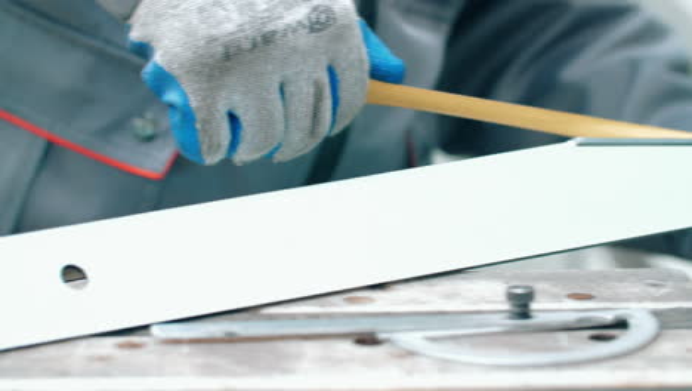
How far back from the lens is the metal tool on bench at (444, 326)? Measured from the camera, the metal tool on bench at (444, 326) is 48.3 cm away.
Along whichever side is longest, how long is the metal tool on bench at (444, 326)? Tip to tip, the metal tool on bench at (444, 326) measures about 22.0 cm.
